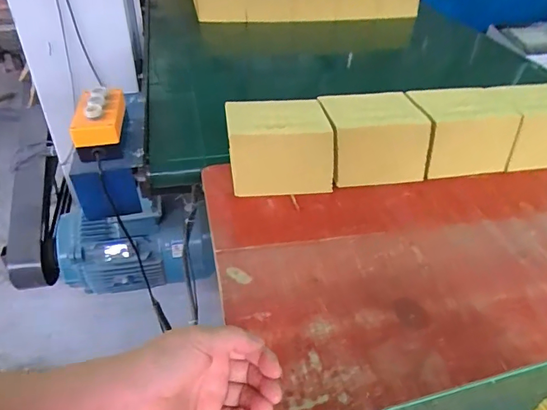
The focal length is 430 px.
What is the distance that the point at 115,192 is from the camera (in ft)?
2.44

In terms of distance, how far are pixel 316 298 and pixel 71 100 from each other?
42.69 inches

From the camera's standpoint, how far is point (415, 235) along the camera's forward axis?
66.1 cm

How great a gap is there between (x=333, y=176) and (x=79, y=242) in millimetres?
896

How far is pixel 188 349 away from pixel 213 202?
421 millimetres

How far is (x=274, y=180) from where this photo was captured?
2.315 feet

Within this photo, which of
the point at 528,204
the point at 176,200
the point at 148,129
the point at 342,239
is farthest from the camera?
the point at 176,200

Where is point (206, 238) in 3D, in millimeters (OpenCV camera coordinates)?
(-217, 108, 1396)

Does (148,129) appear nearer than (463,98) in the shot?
No

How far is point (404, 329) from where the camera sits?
517 millimetres

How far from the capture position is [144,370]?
0.30 meters

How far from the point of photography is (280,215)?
67.2 cm

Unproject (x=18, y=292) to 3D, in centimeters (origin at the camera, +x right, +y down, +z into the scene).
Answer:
(-91.9, 31.7, 155.1)

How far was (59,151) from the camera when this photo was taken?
56.87 inches

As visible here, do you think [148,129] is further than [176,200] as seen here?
No

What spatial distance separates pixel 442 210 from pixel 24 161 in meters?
1.30

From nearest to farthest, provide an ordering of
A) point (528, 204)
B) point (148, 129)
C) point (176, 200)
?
point (528, 204) < point (148, 129) < point (176, 200)

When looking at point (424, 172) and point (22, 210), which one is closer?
point (424, 172)

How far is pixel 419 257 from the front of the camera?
0.62 metres

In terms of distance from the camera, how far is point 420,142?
2.356ft

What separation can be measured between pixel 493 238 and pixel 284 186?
1.097ft

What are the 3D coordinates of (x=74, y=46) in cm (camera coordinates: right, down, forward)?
(-52.0, -41.6, 112.7)

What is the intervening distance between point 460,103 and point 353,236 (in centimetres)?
33.8
